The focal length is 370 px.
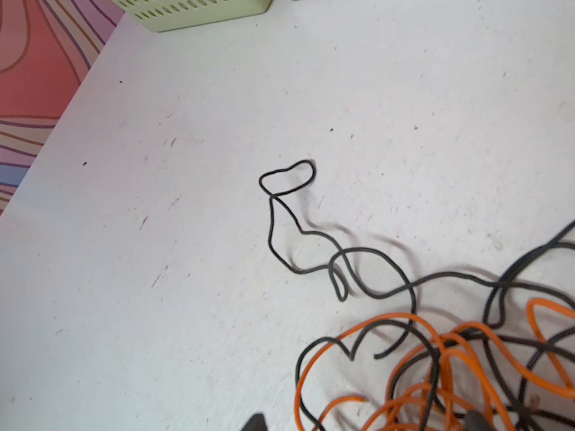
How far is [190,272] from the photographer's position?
238mm

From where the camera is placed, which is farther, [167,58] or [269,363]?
[167,58]

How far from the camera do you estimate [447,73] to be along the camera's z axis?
0.16m

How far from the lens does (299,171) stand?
0.21 metres

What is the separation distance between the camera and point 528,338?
4.13 inches

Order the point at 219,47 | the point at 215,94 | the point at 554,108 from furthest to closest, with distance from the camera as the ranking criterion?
the point at 219,47
the point at 215,94
the point at 554,108

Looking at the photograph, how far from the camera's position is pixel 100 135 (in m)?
0.42

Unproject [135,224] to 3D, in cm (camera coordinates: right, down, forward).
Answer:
(-11.0, 0.7, 30.4)

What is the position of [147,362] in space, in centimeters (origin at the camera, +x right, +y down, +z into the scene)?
(-7.8, 8.1, 23.2)

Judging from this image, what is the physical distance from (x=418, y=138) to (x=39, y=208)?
1.425 ft

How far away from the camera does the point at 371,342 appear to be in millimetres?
142

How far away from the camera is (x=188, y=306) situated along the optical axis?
0.23 meters

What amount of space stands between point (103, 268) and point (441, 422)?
272 millimetres

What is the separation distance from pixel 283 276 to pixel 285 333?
26 mm

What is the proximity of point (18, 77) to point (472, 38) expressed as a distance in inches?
23.57

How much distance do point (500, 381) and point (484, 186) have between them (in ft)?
0.22

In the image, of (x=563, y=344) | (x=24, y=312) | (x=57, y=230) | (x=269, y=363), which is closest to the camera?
(x=563, y=344)

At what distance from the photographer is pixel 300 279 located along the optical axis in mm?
178

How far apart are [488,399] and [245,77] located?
249 mm

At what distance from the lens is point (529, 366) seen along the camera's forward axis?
101mm

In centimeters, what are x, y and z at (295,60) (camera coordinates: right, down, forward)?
(0.7, -9.7, 25.0)

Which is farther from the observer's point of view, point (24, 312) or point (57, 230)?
point (57, 230)

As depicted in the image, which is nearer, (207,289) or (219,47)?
(207,289)
